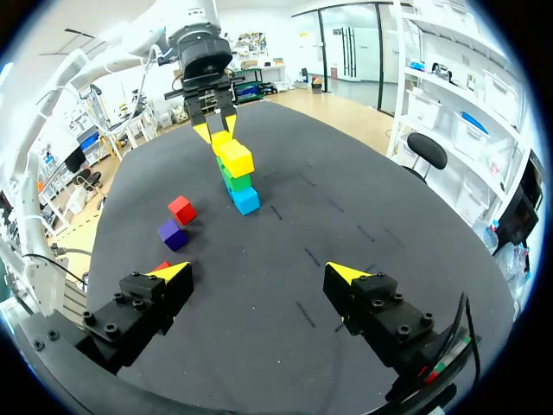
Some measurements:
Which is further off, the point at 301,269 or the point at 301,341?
point at 301,269
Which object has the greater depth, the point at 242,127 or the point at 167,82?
point at 167,82
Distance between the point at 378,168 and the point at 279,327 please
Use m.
0.338
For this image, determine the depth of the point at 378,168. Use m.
0.319
